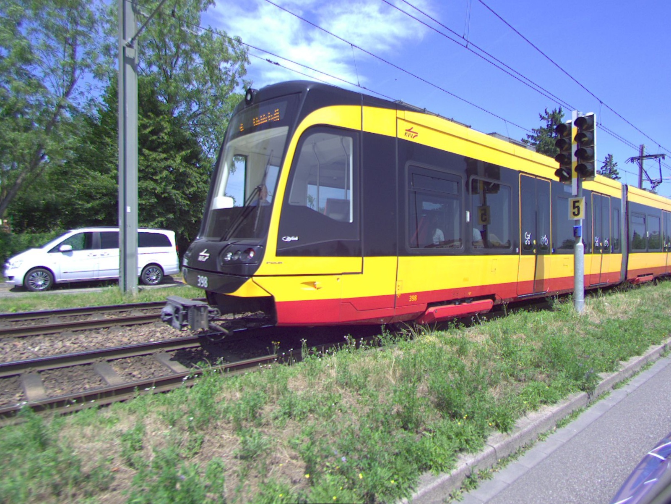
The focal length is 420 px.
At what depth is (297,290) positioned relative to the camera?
4964 millimetres

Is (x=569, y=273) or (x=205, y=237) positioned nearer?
(x=205, y=237)

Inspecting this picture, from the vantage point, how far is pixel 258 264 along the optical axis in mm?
4699

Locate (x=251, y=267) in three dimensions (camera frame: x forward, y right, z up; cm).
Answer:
(467, -95, -16)

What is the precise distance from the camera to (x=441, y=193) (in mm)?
6459

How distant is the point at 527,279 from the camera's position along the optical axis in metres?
8.48

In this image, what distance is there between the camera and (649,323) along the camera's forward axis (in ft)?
23.4

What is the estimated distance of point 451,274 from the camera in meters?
6.68

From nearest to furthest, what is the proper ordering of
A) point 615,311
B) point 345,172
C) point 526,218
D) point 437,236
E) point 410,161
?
point 345,172 → point 410,161 → point 437,236 → point 615,311 → point 526,218

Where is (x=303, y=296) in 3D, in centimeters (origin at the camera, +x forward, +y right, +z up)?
(502, -39, -52)

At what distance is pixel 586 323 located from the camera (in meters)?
6.83

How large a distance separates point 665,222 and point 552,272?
408 inches

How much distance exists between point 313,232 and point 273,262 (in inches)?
23.8

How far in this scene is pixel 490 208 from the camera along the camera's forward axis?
29.7 ft

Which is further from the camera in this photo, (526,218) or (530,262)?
(526,218)

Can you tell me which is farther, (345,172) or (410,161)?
(410,161)

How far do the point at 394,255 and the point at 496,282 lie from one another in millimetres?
2897

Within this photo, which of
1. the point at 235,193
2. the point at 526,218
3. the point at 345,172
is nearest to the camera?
the point at 235,193

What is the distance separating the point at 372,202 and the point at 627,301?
256 inches

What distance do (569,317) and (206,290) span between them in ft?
20.6

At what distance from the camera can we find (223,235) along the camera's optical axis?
494 cm

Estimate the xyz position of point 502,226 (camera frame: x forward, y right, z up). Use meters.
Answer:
(8.01, 3.19, 0.47)

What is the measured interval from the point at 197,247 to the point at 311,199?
89.3 inches
